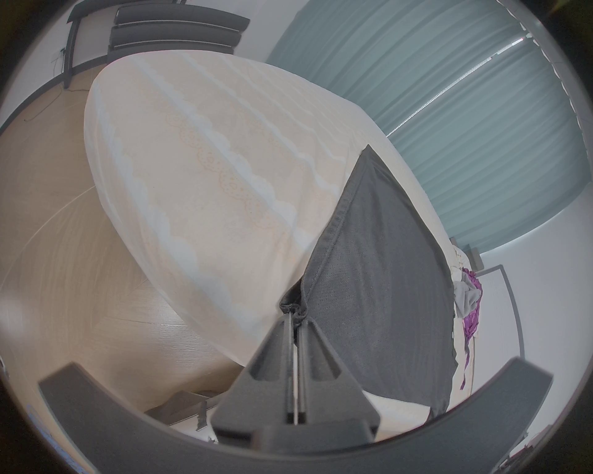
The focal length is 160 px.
* **the surface at (186, 359) camera depth:** 31.7 cm
* **the surface at (181, 147) depth:** 9.6 cm
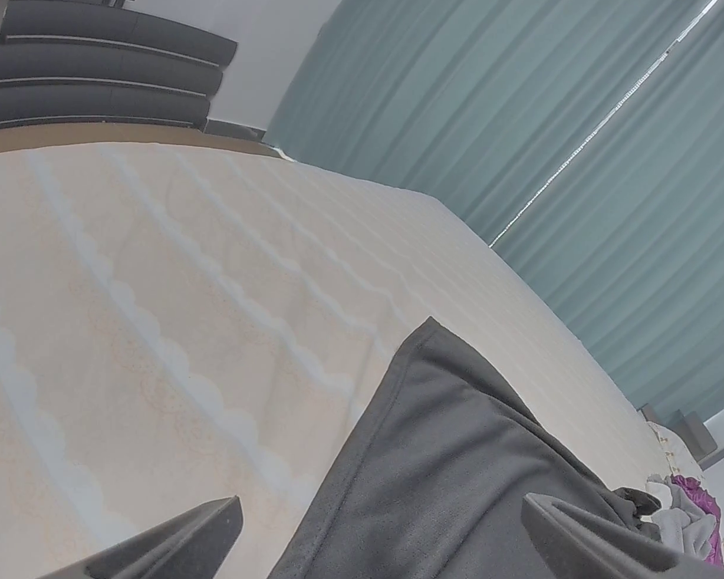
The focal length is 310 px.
* **the surface at (410, 115) camera depth:** 162.6 cm
* **the surface at (522, 344) depth:** 52.9 cm
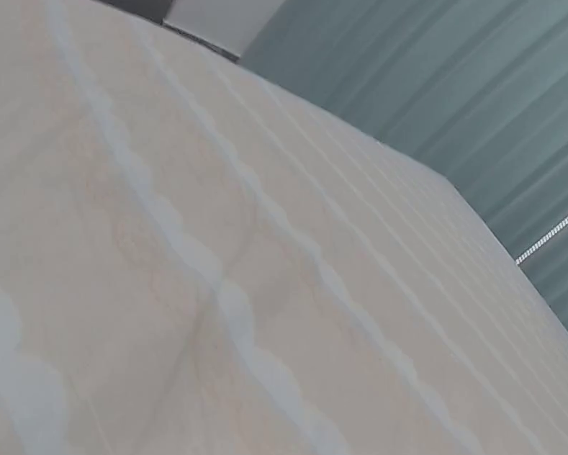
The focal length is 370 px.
* **the surface at (514, 153) camera depth:** 121.2 cm
* **the surface at (463, 44) depth:** 135.4 cm
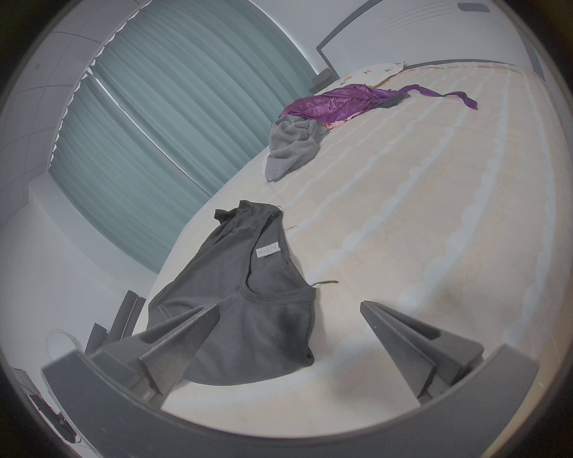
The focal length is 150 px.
* **the surface at (240, 366) camera depth:** 12.2 cm
* **the surface at (230, 327) depth:** 16.6 cm
